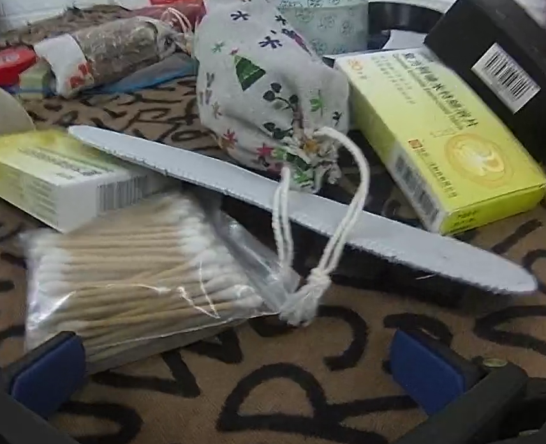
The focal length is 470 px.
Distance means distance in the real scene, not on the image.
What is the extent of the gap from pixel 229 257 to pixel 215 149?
11.1 centimetres

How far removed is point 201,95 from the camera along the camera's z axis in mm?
237

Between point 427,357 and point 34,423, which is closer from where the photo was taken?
point 34,423

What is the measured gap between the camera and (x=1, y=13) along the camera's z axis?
0.759 metres

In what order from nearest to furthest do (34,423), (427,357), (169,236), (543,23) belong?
(34,423) < (427,357) < (169,236) < (543,23)

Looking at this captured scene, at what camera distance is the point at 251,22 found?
22.4 cm

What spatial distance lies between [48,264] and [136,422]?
0.201 feet

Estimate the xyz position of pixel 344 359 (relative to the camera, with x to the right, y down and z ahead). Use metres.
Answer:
(0.022, 0.042, 0.142)

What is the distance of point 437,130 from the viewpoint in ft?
0.677

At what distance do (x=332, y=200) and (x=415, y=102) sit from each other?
0.066 meters

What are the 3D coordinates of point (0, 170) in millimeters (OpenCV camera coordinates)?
(-122, -24, 187)

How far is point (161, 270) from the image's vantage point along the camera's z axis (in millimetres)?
148

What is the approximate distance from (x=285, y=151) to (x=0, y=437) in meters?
0.169

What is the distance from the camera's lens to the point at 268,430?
0.402 ft

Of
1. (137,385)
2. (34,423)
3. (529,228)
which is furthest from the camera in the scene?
(529,228)

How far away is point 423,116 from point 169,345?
0.500 feet

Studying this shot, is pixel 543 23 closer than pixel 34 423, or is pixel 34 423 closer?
pixel 34 423

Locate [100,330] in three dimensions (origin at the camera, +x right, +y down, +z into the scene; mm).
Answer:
(-52, 33, 134)

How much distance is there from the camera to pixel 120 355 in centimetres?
13.8

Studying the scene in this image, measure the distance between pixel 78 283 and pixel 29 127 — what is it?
0.190 m

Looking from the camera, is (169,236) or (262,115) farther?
(262,115)

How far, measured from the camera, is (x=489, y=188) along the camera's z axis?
0.607ft

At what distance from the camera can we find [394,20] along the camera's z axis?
0.324m
